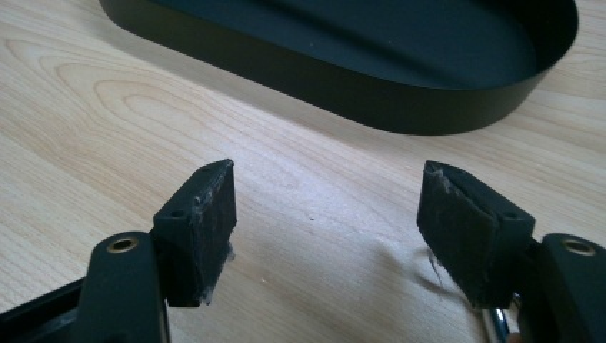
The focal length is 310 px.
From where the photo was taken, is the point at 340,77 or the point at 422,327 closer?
the point at 422,327

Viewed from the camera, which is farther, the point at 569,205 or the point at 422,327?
the point at 569,205

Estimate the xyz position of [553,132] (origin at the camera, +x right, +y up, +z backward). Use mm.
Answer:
(123, 20, -150)

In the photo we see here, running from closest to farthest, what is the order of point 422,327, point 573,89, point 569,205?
point 422,327
point 569,205
point 573,89

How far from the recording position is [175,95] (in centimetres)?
16.2

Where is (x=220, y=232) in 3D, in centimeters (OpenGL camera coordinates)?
(-2.2, -1.6, -8.3)

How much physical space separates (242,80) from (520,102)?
141 mm

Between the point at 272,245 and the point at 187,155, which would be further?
the point at 187,155

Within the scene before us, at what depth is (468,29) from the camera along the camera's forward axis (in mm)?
189

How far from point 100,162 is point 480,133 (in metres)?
0.18

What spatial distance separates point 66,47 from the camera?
0.18m

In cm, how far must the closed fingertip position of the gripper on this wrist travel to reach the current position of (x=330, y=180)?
2.3

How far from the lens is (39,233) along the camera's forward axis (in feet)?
0.40

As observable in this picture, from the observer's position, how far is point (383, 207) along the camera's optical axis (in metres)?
0.13

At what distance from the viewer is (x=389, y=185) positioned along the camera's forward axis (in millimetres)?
134

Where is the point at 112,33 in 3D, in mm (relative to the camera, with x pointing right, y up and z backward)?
(-117, 86, -190)

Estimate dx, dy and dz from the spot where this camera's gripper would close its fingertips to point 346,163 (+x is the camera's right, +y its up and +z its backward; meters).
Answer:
(0.011, 0.012, -0.027)

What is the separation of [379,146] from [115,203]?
0.12m

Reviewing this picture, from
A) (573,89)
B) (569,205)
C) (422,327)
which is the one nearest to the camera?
(422,327)

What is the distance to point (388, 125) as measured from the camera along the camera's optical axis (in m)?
0.15

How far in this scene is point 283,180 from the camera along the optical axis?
13.4 centimetres

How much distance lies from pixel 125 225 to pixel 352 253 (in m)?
0.09

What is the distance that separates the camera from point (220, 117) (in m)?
0.15

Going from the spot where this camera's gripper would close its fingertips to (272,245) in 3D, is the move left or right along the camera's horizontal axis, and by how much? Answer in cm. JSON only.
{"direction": "left", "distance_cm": 2.0}

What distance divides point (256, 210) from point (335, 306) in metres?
0.05

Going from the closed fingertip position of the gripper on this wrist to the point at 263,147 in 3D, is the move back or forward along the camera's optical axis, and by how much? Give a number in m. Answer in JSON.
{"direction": "forward", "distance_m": 0.031}

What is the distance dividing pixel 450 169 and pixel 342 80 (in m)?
0.07
